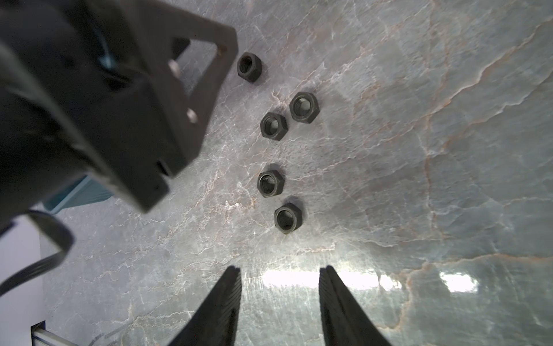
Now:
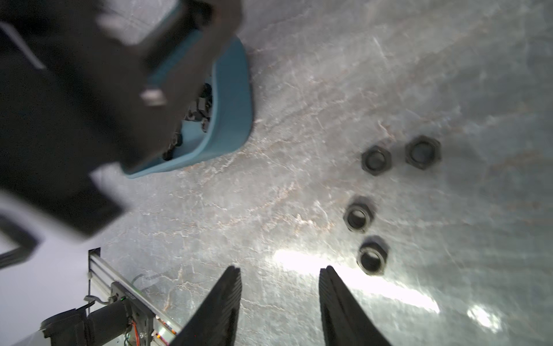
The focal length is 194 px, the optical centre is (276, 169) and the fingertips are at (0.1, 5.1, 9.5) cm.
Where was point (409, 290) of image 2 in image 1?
[325, 237]
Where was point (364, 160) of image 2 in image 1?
[264, 129]
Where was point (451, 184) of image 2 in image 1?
[332, 129]
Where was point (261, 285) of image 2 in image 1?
[207, 288]
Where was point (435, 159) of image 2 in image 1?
[313, 110]
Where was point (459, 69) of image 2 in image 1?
[316, 33]
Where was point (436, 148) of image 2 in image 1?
[311, 100]
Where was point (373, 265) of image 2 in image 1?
[288, 224]
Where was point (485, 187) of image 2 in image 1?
[355, 122]
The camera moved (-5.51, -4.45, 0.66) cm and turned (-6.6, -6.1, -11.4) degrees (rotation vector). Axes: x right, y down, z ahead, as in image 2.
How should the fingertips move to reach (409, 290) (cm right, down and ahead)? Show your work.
Same point in image 1: (325, 237)
Lens distortion: small
Corrected for the turn = (325, 237) rotated by (6.6, 6.1, 11.4) degrees = (333, 225)
Shift in x = 333 - 409 = -76 px
Pixels from centre = 333 - 276 = 57 px
Depth = (focal length * move right - pixels from centre * move ahead) / shift = (194 * (-5.51) - 57 * 0.66) / (-76) = (-1068.94 - 37.62) / (-76) = -1106.56 / (-76) = 14.6 cm
Right of the camera ~ 10.1 cm
Down from the camera ~ 8.5 cm
From the fingertips = (right, down, depth) - fingertips = (10.1, 8.5, 14.6) - (0.1, 5.1, 9.5) = (10.0, 3.4, 5.1) cm
Between the fingers? no
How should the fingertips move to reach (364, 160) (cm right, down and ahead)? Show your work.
Same point in image 1: (264, 129)
Lens distortion: small
Corrected for the turn = (264, 129) rotated by (6.6, 6.1, 11.4) degrees = (295, 106)
Shift in x = 295 - 364 = -69 px
Pixels from centre = 295 - 276 = 19 px
Depth = (focal length * move right - pixels from centre * move ahead) / shift = (194 * (-5.51) - 19 * 0.66) / (-69) = (-1068.94 - 12.54) / (-69) = -1081.48 / (-69) = 15.7 cm
Right of the camera = (x - centre x) * depth / focal length = (364 - 276) * 15.7 / 194 = 7.1 cm
Down from the camera = (y - centre y) * depth / focal length = (160 - 169) * 15.7 / 194 = -0.7 cm
From the fingertips = (right, down, depth) - fingertips = (7.1, -0.7, 15.7) - (0.1, 5.1, 9.5) = (7.0, -5.8, 6.2) cm
Between the fingers? no
